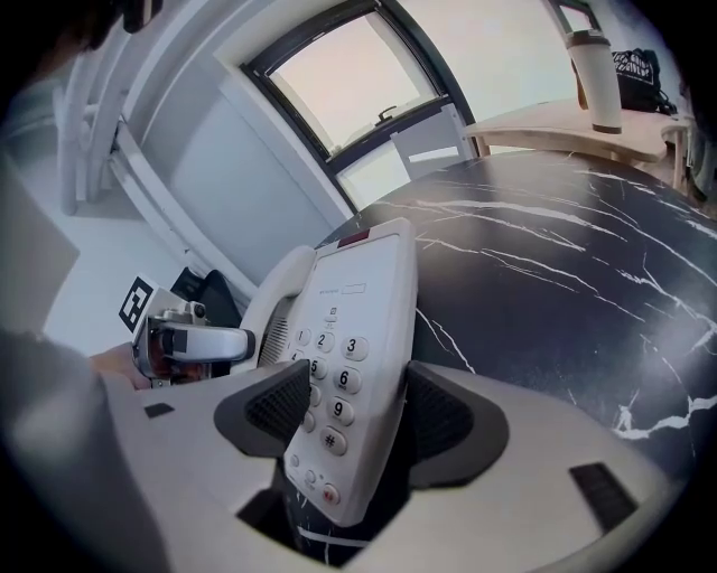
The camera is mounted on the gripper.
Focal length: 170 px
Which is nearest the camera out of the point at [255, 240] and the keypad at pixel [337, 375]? keypad at pixel [337, 375]
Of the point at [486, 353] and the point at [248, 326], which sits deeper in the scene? point at [248, 326]
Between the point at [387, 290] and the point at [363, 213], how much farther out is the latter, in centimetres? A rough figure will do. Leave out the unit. 35
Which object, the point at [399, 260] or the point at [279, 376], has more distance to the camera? point at [399, 260]
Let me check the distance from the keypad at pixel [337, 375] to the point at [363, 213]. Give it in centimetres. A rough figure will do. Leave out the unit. 44
